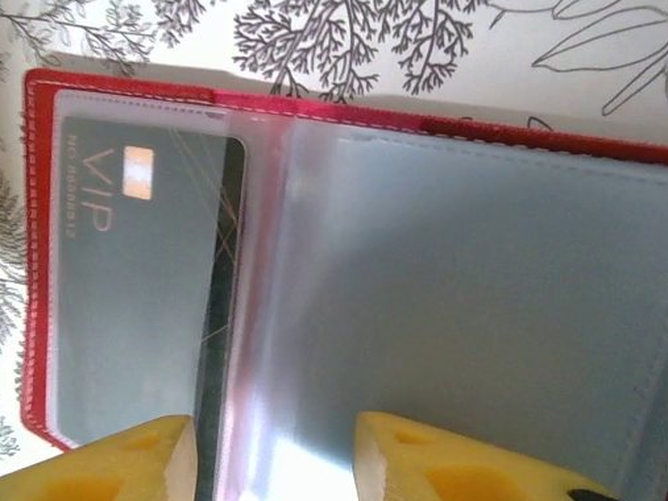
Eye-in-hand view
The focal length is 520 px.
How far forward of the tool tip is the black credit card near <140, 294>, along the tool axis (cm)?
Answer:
3.8 centimetres
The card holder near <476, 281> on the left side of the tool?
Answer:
No
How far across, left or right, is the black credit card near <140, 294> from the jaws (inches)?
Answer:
Left 1.3 inches
